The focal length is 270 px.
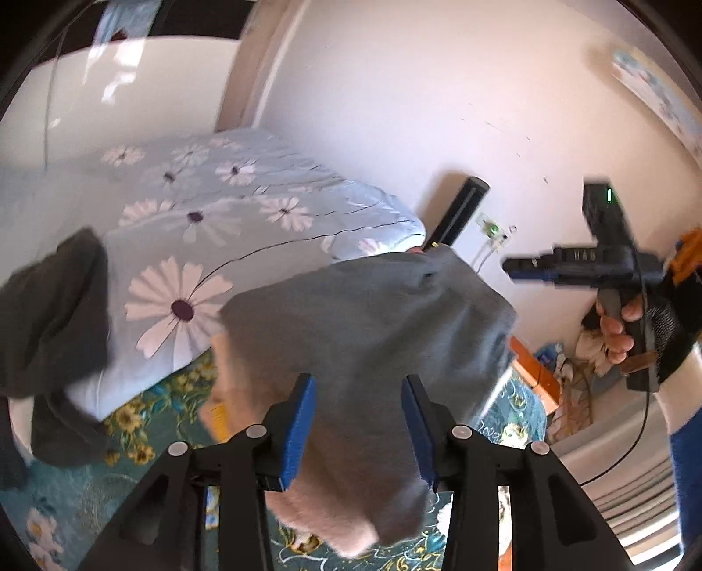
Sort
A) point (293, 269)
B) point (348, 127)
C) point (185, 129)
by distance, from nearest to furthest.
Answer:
point (293, 269) → point (185, 129) → point (348, 127)

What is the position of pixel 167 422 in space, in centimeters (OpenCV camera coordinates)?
(-25.8, 16.1, 28.3)

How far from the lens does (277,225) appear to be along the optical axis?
58.7cm

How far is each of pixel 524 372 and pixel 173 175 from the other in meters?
1.20

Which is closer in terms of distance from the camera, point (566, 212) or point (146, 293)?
point (146, 293)

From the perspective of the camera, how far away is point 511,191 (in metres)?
1.12

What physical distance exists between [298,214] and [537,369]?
2.711 feet

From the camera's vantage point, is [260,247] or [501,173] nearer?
[260,247]

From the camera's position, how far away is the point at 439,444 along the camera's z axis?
0.243ft

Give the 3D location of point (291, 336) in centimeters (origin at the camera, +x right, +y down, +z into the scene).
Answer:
(-4.5, 2.2, 19.3)

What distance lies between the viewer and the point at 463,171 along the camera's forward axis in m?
1.18

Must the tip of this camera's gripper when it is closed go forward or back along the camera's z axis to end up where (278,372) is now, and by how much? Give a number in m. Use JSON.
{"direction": "forward", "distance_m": 0.047}

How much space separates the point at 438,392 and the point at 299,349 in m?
0.11

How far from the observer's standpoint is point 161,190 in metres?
0.56

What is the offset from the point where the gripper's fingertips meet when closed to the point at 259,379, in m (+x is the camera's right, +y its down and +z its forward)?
(-0.067, 0.017, 0.047)

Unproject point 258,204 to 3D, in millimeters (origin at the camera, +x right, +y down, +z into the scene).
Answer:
(-242, -259, 620)

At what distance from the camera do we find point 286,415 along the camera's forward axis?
0.09 m

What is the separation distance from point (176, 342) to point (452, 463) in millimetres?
378

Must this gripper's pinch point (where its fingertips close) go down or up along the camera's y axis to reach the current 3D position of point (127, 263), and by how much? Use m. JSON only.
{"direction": "up", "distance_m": 0.110}

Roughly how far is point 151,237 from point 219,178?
39.1 centimetres

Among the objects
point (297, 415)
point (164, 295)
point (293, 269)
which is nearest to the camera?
point (297, 415)

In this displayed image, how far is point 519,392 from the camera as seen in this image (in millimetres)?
592

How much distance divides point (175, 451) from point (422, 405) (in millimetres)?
87

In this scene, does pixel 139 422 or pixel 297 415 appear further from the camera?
pixel 139 422

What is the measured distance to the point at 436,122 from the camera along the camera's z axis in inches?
42.70

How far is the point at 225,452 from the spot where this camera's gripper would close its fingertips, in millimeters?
76

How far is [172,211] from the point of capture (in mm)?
492
